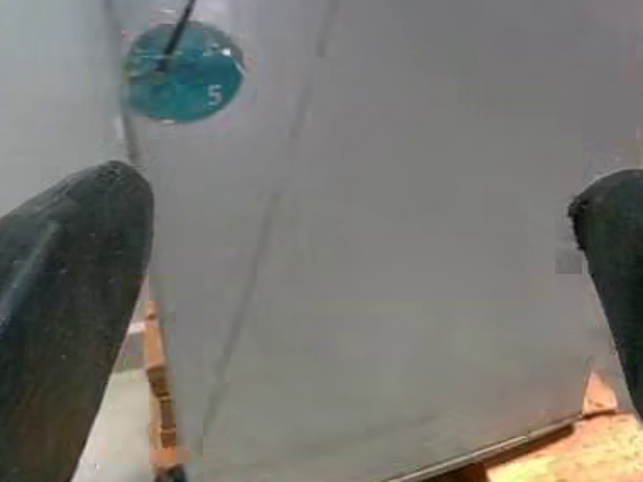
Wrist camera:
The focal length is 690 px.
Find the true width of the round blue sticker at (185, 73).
Roughly 7.4 cm.
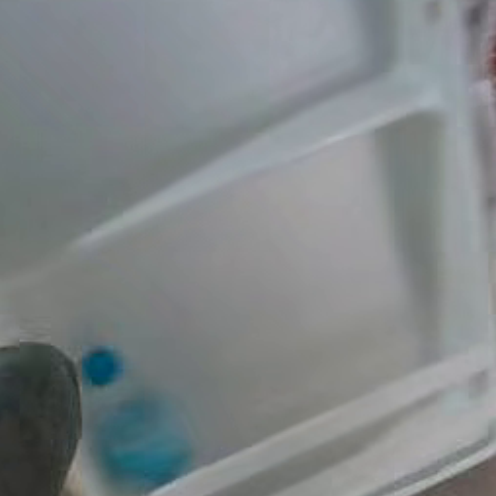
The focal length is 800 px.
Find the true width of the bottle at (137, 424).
Roughly 6.3 cm.
